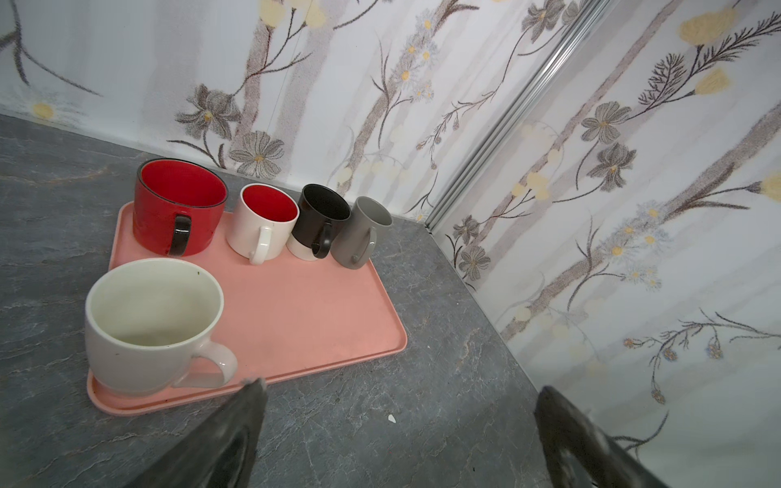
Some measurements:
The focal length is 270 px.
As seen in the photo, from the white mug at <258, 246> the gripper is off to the right.
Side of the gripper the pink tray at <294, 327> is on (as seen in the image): left
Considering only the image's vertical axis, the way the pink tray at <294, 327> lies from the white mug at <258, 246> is down.
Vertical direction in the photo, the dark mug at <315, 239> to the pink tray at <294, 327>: down.
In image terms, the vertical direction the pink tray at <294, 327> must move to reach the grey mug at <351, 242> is up.
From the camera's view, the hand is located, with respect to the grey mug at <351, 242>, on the right.
